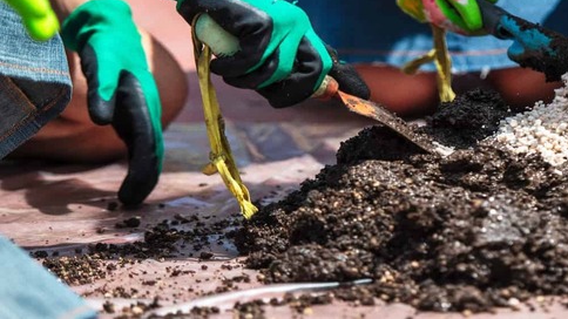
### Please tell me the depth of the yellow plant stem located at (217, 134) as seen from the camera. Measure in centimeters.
That's 130.3 cm.

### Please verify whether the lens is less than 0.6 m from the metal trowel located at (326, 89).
No.

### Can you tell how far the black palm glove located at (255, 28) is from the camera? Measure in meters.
Around 1.265 m.

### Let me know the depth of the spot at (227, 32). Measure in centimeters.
About 128.2 cm from the camera.

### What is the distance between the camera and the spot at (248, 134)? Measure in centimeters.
174.4 cm.

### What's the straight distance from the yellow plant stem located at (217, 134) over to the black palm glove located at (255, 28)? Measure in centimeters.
Looks like 10.8 cm.

